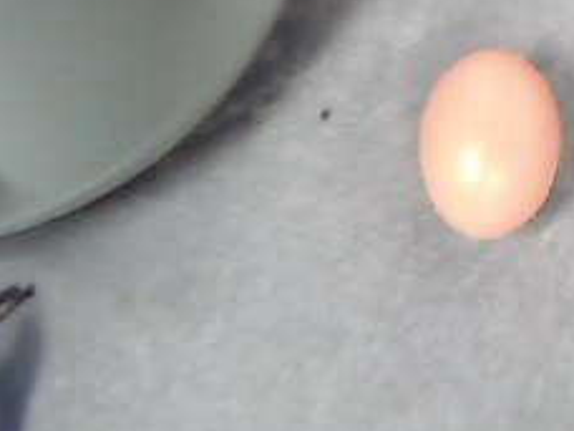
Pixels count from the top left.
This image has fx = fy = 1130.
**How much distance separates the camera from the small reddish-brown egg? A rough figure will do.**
Looks like 13in.

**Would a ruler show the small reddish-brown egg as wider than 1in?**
Yes.

